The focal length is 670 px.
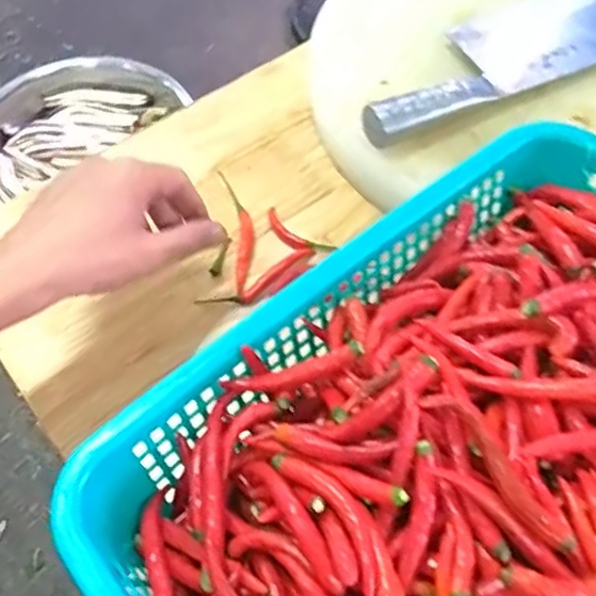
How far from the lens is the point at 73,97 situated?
4.938 feet

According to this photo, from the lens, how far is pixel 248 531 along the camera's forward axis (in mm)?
321

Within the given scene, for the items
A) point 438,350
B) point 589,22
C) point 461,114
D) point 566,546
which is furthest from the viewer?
point 589,22

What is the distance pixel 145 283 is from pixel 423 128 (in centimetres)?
24.1

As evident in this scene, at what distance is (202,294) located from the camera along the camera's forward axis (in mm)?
490

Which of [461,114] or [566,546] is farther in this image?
[461,114]

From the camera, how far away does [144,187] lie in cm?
40.6

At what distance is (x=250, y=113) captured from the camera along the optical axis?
1.947 feet

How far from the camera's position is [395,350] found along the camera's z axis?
34.5 centimetres

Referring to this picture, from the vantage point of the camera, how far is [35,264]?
14.19 inches

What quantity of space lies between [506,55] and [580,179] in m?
0.178

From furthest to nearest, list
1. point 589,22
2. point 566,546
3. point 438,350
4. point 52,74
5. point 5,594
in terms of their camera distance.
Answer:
point 52,74 > point 5,594 > point 589,22 > point 438,350 > point 566,546

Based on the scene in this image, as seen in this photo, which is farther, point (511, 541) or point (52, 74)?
point (52, 74)

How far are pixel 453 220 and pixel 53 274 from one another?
9.31 inches

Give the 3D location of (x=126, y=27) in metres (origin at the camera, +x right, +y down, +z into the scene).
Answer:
(-0.491, -0.772, 1.915)

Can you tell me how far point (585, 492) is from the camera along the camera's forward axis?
30.1 cm

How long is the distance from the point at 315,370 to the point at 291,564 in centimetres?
9.4

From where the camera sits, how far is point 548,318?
0.332m

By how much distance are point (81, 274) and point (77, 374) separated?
11.5cm

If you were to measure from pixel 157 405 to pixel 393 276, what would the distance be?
0.553ft

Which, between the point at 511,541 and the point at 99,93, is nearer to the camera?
the point at 511,541

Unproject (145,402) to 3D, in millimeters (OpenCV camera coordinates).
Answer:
(-75, 51, 325)

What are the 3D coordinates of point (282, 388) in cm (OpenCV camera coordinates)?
(-0.8, 4.7, 34.5)
